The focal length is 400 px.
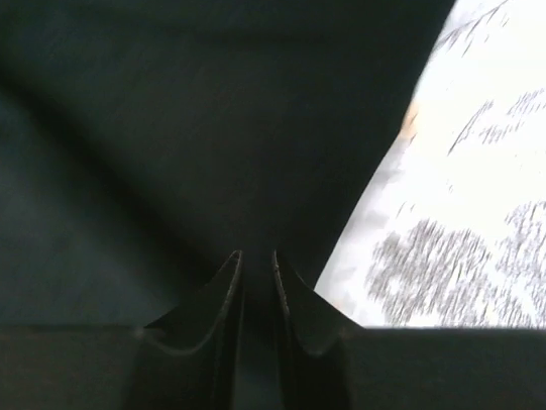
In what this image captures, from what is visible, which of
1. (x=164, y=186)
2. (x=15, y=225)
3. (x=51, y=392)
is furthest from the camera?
(x=15, y=225)

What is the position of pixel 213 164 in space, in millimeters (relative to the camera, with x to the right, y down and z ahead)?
(-25, -17, 167)

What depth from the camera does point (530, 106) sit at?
0.131 m

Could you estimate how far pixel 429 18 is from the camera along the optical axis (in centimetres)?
12.4

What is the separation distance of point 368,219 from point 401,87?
0.054 meters

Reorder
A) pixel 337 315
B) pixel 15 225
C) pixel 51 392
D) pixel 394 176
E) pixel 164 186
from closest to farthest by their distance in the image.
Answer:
pixel 51 392
pixel 337 315
pixel 394 176
pixel 164 186
pixel 15 225

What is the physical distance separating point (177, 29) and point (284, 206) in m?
0.080

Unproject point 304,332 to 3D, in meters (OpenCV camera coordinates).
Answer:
(0.006, 0.024, 0.075)

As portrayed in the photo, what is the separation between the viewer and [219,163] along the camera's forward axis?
166 millimetres

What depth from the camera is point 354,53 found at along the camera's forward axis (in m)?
0.134

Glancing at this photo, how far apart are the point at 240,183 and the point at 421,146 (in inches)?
2.84

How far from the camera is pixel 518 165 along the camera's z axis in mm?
140

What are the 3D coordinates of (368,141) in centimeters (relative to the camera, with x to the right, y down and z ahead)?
(3.5, -2.3, 14.7)

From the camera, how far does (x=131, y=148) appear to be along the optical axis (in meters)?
0.171

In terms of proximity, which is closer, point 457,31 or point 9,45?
point 457,31

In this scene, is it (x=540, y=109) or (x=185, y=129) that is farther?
(x=185, y=129)

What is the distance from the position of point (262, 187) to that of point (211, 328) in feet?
0.310

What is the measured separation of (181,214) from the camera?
182 millimetres

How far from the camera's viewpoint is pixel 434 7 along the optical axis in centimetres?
12.2

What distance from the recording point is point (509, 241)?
154 mm

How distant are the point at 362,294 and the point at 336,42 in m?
0.109

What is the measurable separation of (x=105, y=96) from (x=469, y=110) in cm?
14.0

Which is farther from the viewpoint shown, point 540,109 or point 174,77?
point 174,77
